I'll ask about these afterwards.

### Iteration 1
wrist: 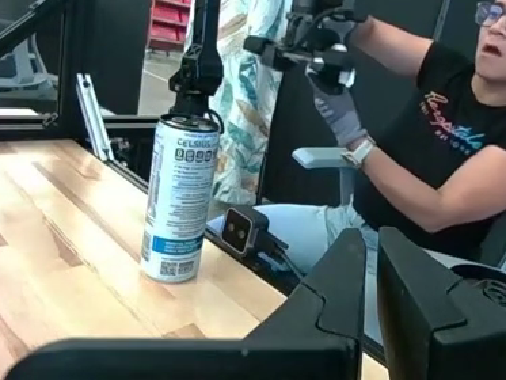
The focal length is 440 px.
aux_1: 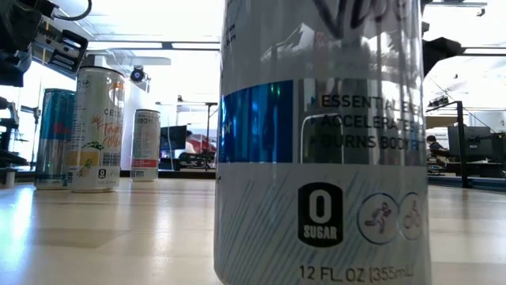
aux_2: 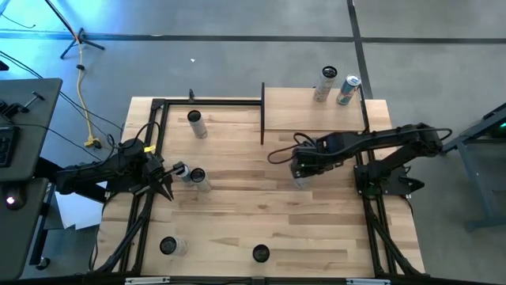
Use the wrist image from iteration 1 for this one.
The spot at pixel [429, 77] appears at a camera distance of 76.2cm.
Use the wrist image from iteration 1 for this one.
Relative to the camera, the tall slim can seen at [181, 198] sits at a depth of 42.3cm.

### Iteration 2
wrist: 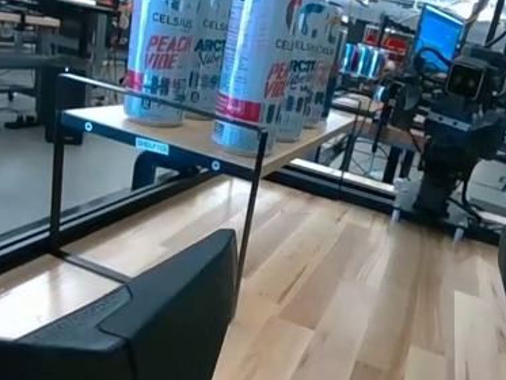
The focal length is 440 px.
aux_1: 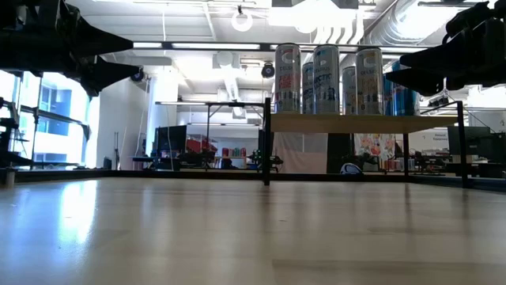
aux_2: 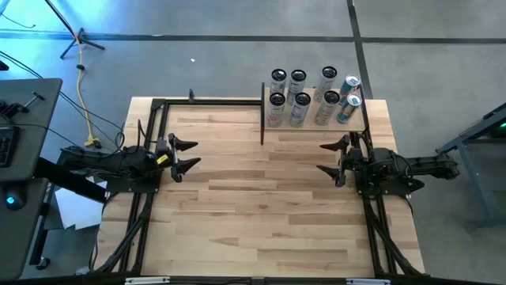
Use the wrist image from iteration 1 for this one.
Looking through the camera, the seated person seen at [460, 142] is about 70.5cm away.
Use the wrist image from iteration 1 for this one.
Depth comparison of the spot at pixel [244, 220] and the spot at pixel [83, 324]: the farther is the spot at pixel [244, 220].
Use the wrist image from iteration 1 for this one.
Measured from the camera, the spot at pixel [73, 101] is 75.3cm away.
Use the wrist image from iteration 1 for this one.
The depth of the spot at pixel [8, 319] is 38.1cm.
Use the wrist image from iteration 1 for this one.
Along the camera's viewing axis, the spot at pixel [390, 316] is 8.3cm out.
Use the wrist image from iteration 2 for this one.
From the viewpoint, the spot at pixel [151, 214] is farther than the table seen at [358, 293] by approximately 11.6cm.
